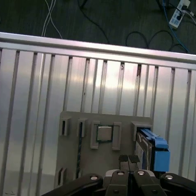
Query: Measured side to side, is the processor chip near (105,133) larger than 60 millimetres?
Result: No
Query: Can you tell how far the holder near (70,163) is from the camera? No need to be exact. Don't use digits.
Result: Three hundred fifty-six millimetres
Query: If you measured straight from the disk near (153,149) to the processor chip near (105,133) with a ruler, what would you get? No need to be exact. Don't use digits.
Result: One hundred fifty-five millimetres
